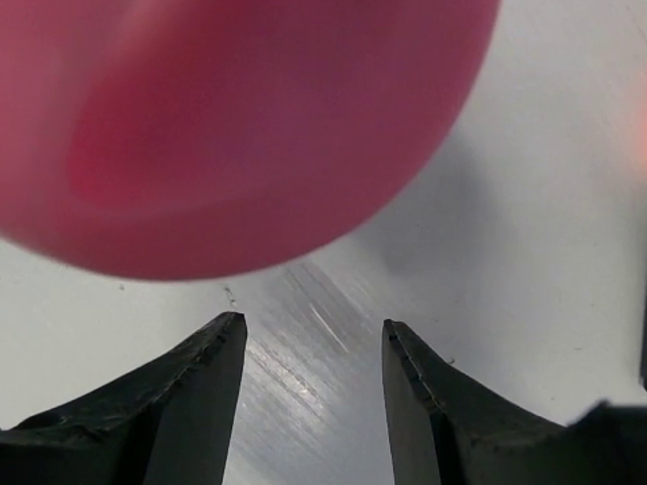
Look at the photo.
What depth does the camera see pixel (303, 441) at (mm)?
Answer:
186 millimetres.
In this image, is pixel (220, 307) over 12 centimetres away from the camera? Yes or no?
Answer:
Yes.
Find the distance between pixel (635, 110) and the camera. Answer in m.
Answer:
0.151 metres.
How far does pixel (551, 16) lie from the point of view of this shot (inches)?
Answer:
5.7 inches.
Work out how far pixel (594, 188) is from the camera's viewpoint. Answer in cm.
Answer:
15.8 centimetres.
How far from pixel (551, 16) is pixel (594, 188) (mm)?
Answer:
51 millimetres.
